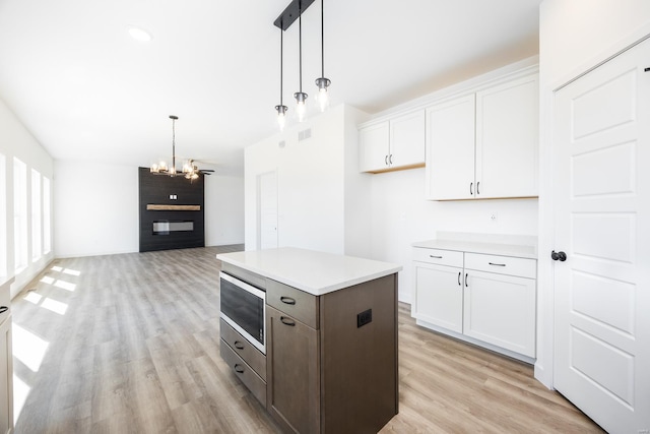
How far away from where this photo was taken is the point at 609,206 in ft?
4.99

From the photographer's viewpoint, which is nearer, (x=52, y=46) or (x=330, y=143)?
(x=52, y=46)

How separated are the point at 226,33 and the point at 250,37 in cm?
20

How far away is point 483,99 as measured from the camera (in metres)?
2.59

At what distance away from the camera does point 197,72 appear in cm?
296

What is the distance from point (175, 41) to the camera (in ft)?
7.80

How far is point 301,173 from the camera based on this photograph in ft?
14.9

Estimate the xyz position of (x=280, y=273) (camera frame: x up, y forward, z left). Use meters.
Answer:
(-0.32, 1.47, 0.24)

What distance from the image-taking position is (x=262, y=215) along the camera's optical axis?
600cm

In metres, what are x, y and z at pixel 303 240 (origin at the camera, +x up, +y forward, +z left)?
(-0.40, 4.54, 0.37)

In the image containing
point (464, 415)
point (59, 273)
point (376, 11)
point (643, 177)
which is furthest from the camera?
point (59, 273)

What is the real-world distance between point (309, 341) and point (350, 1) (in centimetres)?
232

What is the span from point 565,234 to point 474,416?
133 cm

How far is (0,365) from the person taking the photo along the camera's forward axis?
4.12ft

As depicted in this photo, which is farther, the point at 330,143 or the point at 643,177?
the point at 330,143

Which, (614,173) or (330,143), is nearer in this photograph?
(614,173)

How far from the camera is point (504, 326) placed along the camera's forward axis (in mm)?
2303

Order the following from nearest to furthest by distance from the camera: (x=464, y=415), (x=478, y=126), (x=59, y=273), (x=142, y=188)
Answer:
(x=464, y=415), (x=478, y=126), (x=59, y=273), (x=142, y=188)

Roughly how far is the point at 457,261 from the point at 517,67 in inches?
84.3

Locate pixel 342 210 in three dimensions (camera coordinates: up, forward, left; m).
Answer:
(0.09, 3.72, -0.25)

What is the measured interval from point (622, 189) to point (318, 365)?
1879 mm

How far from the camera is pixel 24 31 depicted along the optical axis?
7.25ft

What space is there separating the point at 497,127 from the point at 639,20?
1.16 metres
